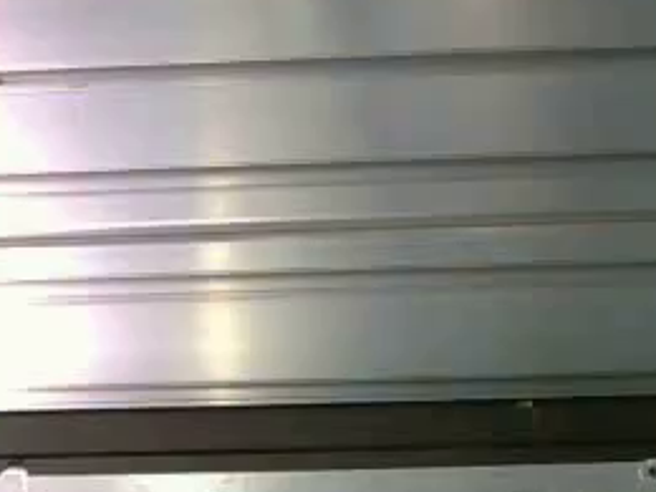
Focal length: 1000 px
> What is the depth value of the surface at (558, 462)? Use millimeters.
About 171 millimeters.
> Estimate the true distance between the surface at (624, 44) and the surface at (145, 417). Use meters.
About 0.252 meters.
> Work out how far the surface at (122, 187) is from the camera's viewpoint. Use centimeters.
About 38.4 centimeters.
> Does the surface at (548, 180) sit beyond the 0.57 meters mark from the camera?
No.
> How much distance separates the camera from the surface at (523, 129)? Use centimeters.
About 36.5 centimeters.
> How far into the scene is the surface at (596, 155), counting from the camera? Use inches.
About 14.1 inches.
